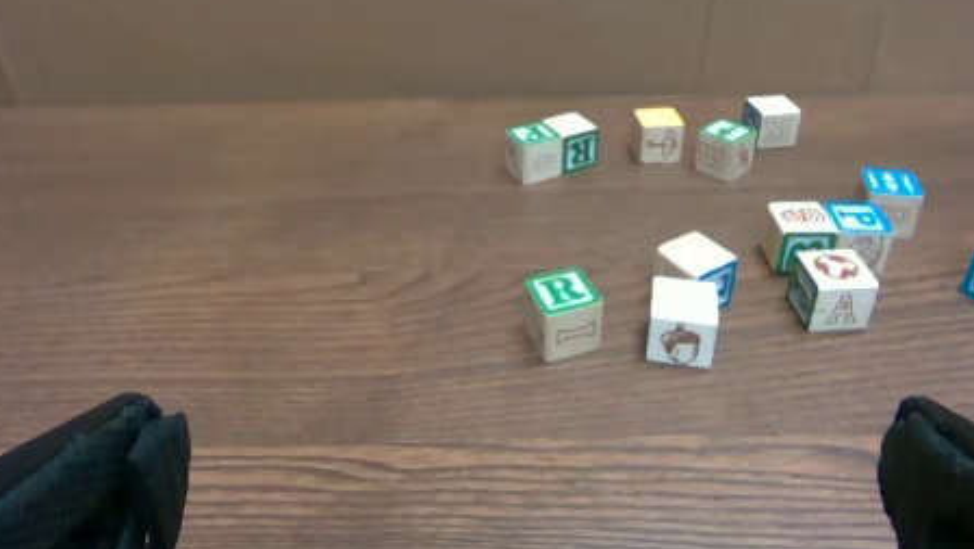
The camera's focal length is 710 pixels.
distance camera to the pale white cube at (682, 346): 327 mm
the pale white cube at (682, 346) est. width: 29 mm
